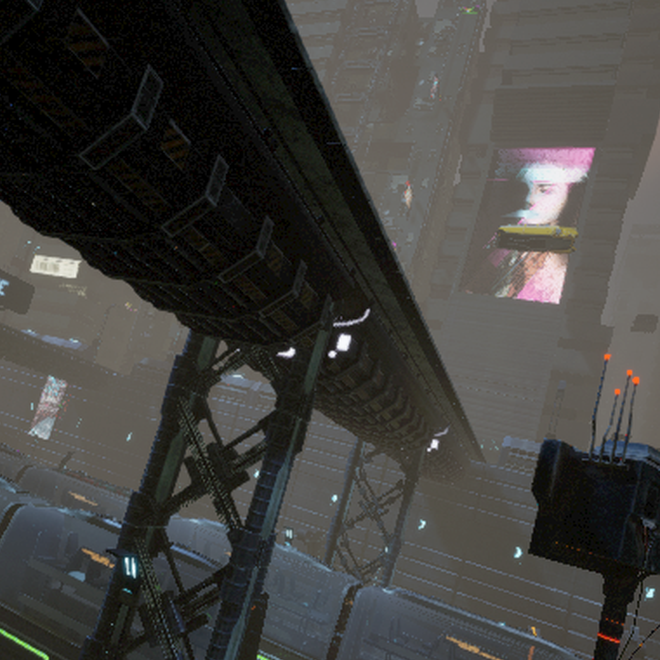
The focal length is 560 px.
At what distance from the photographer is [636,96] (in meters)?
56.3

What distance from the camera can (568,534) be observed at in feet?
23.5

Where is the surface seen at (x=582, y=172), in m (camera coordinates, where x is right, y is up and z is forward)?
(28.30, 17.32, 68.81)

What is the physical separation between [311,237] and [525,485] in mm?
29517

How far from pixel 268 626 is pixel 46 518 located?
8498 millimetres

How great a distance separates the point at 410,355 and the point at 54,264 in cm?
6490

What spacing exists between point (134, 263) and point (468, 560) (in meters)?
31.7

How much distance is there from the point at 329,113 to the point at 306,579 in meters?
33.8

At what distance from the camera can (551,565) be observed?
31863 mm

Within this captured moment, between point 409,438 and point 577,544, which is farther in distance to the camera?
point 409,438

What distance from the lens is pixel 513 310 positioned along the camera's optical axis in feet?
161

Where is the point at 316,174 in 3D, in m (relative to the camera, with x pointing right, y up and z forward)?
(-0.23, 2.17, 8.27)

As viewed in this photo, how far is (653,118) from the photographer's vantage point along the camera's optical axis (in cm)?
5447

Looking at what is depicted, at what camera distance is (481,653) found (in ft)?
53.8

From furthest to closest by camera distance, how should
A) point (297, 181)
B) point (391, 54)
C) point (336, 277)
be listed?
point (391, 54) → point (336, 277) → point (297, 181)

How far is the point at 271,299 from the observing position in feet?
28.9

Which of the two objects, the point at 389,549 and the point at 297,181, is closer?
the point at 297,181

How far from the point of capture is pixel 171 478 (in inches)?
453

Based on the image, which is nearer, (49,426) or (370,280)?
(370,280)

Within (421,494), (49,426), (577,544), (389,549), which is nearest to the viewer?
(577,544)

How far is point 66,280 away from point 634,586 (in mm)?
71558

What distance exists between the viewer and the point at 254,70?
257 inches

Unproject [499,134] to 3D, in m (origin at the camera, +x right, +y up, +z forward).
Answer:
(15.06, 17.35, 54.75)
